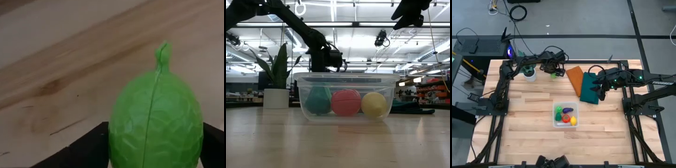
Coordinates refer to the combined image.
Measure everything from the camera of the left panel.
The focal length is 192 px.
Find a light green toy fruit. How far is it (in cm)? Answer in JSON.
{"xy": [156, 148], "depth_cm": 8.0}
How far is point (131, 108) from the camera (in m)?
0.084
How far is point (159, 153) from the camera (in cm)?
8.1
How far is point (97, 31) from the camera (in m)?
0.114
